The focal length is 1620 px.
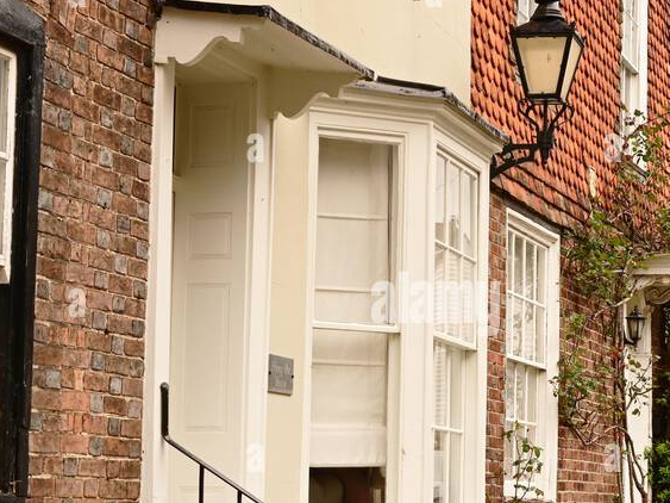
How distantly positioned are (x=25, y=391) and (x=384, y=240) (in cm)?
322

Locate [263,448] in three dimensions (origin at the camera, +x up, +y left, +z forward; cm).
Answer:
(-97, 35, 797)

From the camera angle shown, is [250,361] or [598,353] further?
[598,353]

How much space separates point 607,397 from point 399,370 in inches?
224

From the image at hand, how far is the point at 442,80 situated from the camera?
10.3m

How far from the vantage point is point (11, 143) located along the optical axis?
6246 mm

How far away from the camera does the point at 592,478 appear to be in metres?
13.9

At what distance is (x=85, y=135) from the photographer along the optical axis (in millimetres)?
6668

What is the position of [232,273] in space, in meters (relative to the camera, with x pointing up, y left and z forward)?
(-0.11, 0.50, 7.96)

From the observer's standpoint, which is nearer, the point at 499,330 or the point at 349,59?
the point at 349,59

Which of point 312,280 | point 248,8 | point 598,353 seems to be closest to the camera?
point 248,8

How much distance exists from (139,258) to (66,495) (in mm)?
1116

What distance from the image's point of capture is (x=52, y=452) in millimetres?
6343

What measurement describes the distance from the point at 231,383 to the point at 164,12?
1807 millimetres

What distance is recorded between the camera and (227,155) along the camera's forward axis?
8.07m

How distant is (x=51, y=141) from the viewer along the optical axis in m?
6.43

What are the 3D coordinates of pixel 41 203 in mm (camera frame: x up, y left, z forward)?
(182, 1127, 6331)

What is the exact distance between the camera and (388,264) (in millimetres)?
8920

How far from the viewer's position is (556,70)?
1100 cm

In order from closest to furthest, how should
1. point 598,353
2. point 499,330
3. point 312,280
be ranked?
point 312,280
point 499,330
point 598,353

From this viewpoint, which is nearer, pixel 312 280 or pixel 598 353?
pixel 312 280

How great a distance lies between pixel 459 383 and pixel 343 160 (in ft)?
5.50

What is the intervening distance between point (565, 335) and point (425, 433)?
481 centimetres
